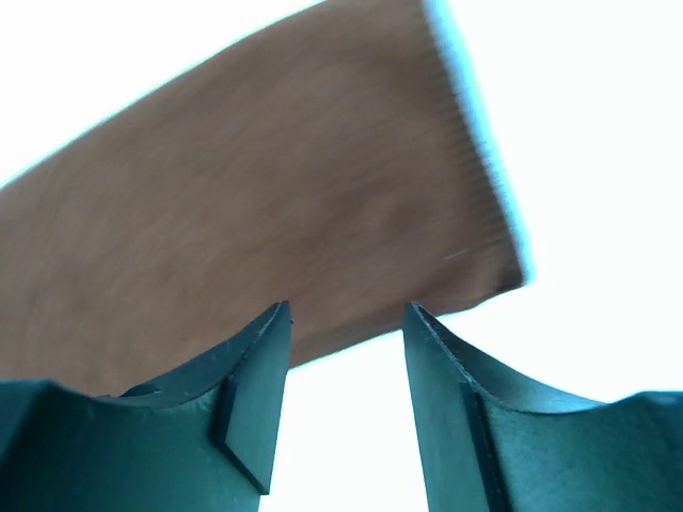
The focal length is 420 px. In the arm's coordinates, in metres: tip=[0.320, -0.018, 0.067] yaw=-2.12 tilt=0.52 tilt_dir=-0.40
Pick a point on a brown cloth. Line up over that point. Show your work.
Brown cloth: at (304, 170)
Where the gripper would land: (357, 257)
Error right in the picture ≈ -0.024 m
Error up in the picture ≈ 0.043 m
Picture right, in the arm's axes = (cos(yaw), sin(yaw)) = (cos(-2.12), sin(-2.12)) = (-0.522, -0.853)
Picture up, in the arm's axes = (-sin(yaw), cos(yaw)) = (0.853, -0.522)
Move = error right × picture right + error up × picture up = -0.024 × (-0.522, -0.853) + 0.043 × (0.853, -0.522) = (0.049, -0.002) m
New position = tip + move = (0.320, -0.018) + (0.049, -0.002) = (0.369, -0.020) m
Distance to move = √(0.049² + (-0.002)²) = 0.049 m
Lined up before moving (within 0.02 m)? 0.049 ≥ 0.02, so no
